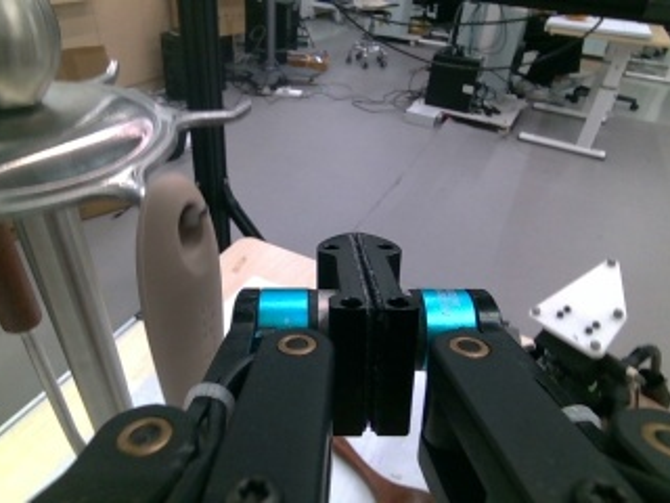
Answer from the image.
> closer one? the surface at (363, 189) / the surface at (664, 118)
surface at (363, 189)
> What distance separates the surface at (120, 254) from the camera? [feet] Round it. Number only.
6
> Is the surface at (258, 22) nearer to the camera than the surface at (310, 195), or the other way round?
surface at (310, 195)
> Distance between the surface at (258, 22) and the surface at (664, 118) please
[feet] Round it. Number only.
10
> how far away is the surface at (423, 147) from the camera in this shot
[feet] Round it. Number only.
9
